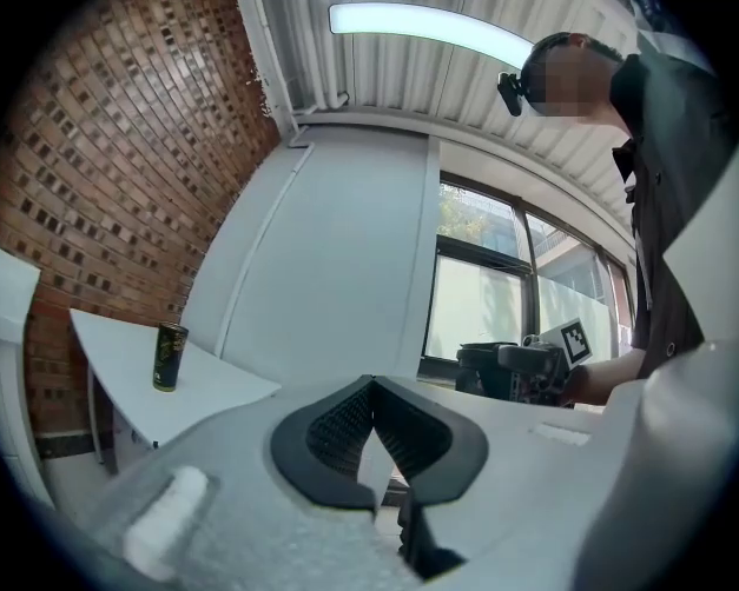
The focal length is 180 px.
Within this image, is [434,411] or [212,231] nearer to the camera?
[434,411]

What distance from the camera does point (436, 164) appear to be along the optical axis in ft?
3.379

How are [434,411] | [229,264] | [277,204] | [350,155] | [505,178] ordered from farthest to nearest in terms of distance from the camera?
[505,178]
[350,155]
[277,204]
[229,264]
[434,411]

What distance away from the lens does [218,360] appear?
0.659m

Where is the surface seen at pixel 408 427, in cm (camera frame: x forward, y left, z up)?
(7.5, -1.9, -6.5)

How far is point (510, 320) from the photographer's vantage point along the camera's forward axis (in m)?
1.116

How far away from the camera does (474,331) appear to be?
1101 mm

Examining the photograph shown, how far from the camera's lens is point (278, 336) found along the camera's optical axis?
0.779 metres

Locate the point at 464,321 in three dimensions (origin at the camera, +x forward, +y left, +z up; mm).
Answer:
(1118, -647, -183)

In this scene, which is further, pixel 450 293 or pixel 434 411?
pixel 450 293

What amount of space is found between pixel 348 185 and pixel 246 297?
89.5 centimetres

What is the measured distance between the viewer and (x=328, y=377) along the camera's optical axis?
733mm

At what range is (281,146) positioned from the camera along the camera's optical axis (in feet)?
3.793

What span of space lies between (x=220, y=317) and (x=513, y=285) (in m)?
1.991

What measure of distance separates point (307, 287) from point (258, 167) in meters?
1.152

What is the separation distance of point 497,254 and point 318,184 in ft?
4.543

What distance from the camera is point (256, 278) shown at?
2.798 ft

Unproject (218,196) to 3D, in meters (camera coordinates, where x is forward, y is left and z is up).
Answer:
(0.843, 0.973, 0.634)

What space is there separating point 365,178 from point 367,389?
1.242 meters

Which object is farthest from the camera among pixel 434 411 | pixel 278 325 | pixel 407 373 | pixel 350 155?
pixel 350 155

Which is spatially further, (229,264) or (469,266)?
(469,266)

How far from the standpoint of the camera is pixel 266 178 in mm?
1048

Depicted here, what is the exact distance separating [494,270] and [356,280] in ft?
3.620
